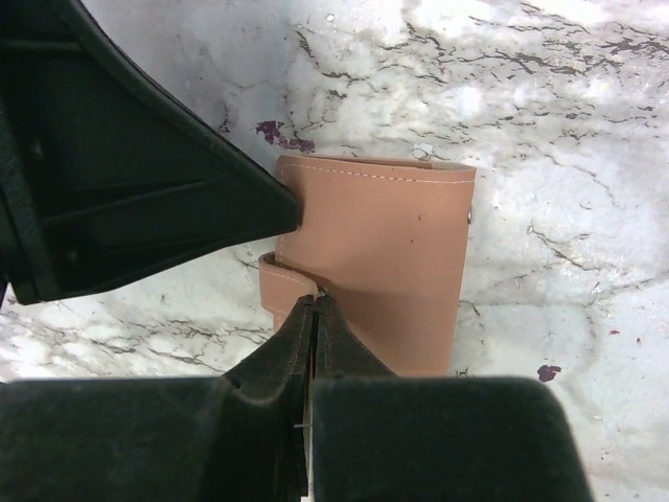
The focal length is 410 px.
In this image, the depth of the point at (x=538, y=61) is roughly 5.2 inches.
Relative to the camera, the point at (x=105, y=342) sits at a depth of 9.3 inches.
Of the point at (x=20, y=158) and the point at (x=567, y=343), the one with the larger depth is the point at (x=567, y=343).
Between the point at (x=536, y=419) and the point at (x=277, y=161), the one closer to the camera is the point at (x=536, y=419).
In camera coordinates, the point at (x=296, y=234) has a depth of 6.3 inches.
